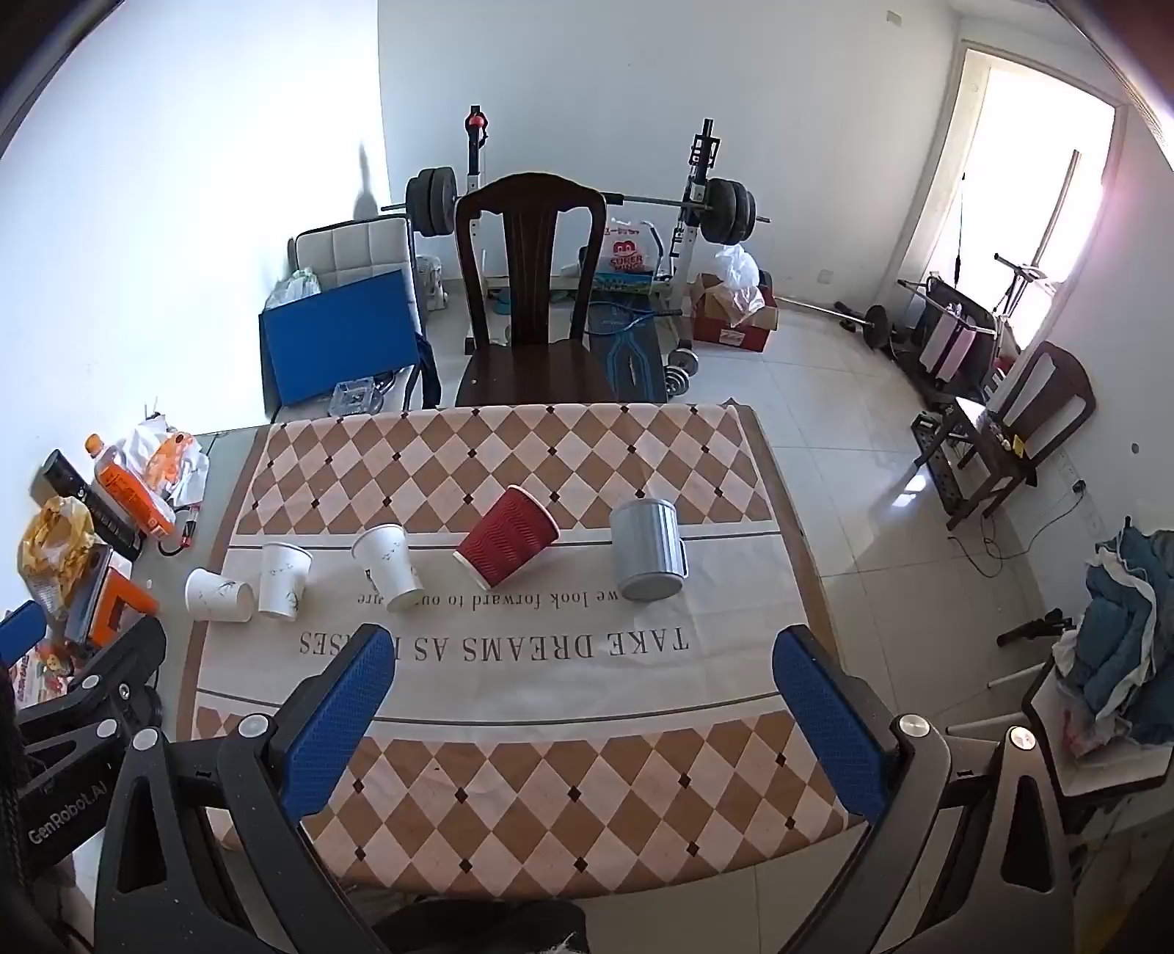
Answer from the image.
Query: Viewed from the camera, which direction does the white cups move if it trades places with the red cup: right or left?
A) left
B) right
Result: B)
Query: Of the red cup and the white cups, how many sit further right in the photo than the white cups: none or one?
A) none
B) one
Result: B)
